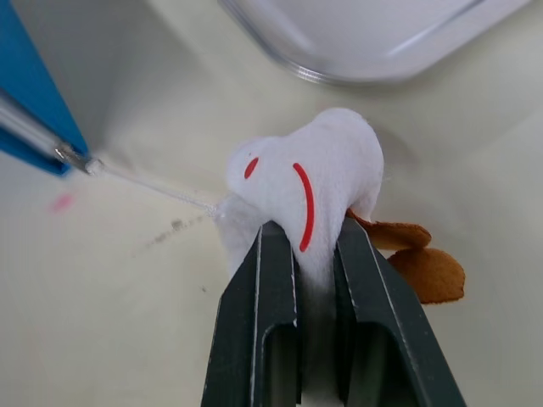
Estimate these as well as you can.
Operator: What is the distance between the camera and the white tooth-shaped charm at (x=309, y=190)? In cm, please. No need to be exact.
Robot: 7 cm
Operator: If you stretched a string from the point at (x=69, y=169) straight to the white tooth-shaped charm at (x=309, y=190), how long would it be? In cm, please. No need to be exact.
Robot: 12 cm
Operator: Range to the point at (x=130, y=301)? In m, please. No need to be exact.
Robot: 0.13 m
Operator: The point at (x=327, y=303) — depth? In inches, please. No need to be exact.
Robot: 3 in
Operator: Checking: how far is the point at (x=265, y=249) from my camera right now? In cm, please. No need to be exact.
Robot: 7 cm
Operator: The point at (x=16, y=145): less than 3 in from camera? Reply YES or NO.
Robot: NO
